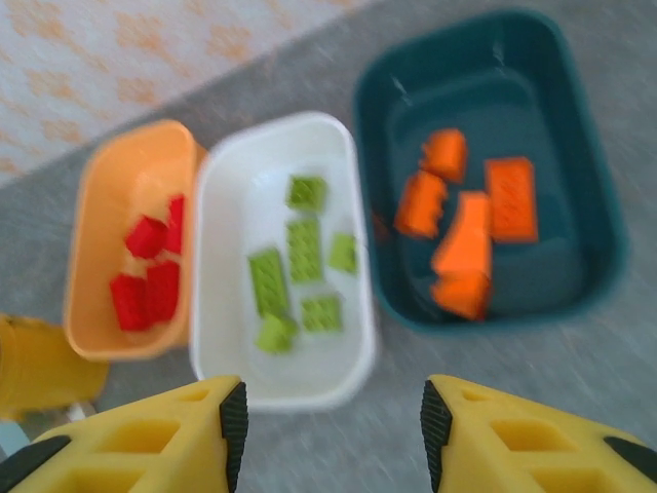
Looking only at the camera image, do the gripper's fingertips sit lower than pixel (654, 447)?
No.
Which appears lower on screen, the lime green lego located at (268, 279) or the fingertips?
In the image, the fingertips appear lower than the lime green lego located at (268, 279).
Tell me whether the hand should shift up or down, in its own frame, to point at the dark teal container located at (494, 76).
Shift up.
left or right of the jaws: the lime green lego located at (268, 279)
left
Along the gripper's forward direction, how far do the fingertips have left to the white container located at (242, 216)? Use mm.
Looks like 330 mm.
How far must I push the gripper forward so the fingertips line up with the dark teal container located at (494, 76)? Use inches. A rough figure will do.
13 in in the pointing direction.
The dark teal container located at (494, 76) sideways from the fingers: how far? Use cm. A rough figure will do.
15 cm to the right.
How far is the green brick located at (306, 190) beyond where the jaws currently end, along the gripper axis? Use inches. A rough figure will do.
12 in in the pointing direction.
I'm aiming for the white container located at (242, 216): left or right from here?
Confirmed: left.
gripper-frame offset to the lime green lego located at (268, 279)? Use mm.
The hand-frame displacement from the fingertips to the lime green lego located at (268, 279) is 64 mm to the left, 132 mm down and 270 mm forward.
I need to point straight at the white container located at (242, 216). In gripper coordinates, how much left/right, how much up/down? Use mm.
Move the gripper 97 mm to the left and 90 mm down.
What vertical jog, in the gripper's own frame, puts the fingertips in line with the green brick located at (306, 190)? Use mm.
The up/down move of the end effector in its own frame that lines it up with the green brick located at (306, 190) is 52 mm down.
